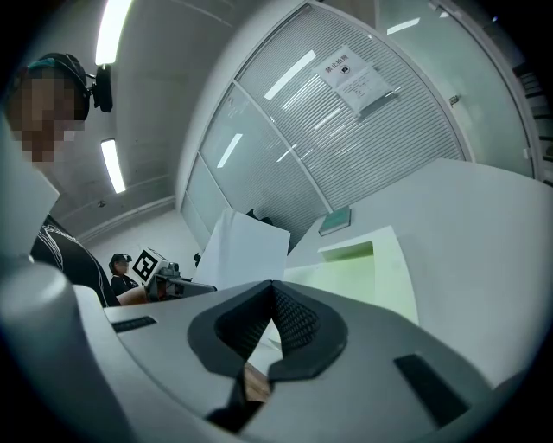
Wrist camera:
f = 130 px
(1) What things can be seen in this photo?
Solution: In view are a black-tipped gripper, a white table, a small green item, a pale green open box-like object, people in dark clothes and caps, a black-and-white square marker, glass partitions with a posted notice, and ceiling lights.
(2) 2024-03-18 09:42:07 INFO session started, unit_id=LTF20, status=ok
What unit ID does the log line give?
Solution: LTF20
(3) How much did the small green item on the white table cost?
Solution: The photo can't show that.
(4) Estimate depth: the point at (309, 172). [mm]
Solution: Maybe 1004 millimeters.
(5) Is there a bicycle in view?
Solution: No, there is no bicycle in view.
